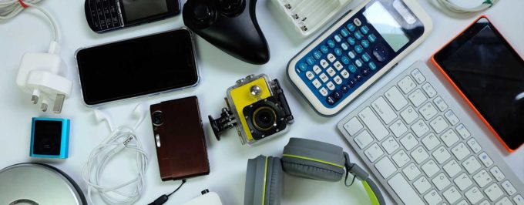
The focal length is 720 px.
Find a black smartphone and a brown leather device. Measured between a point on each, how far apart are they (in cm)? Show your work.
Black smartphone: at (137, 67), depth ≈ 82.6 cm
Brown leather device: at (179, 139), depth ≈ 81.1 cm
Gap in the image plane ≈ 9.6 cm
Depth gap = 82.6 - 81.1 = 1.5 cm
Total distance = sqrt(gap in the image plane^2 + depth gap^2) = sqrt(9.6^2 + 1.5^2) = 9.7 cm
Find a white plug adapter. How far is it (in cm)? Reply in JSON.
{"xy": [45, 78], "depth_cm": 80.4}
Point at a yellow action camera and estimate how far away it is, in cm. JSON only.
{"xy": [254, 109], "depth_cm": 78.1}
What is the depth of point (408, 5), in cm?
79.8
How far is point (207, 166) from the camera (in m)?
0.81
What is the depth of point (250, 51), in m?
0.80
